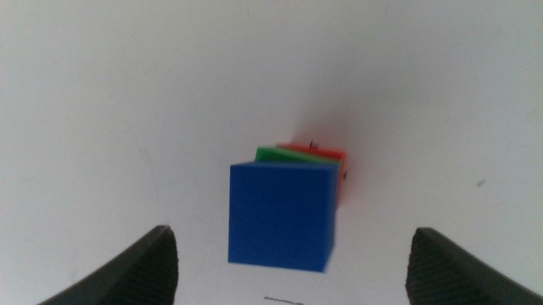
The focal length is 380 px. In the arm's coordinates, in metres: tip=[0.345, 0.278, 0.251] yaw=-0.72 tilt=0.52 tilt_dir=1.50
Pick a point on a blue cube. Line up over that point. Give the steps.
Blue cube: at (282, 228)
Spot straight below the gripper: (338, 221)
Gap right in the picture ≈ -0.027 m
Gap up in the picture ≈ -0.004 m
Picture right, in the arm's axes = (cos(yaw), sin(yaw)) = (cos(-0.72), sin(-0.72)) = (0.752, -0.659)
Picture up, in the arm's axes = (-sin(yaw), cos(yaw)) = (0.659, 0.752)
Move = gap right * picture right + gap up * picture up = -0.027 * (0.752, -0.659) + (-0.004) * (0.659, 0.752) = (-0.023, 0.015) m
Target = tip + move = (0.345, 0.278) + (-0.023, 0.015) = (0.322, 0.293) m
Distance to move = sqrt((-0.023)^2 + 0.015^2) = 0.027 m
Already lined up (within 0.02 m)? 0.027 >= 0.02, so no
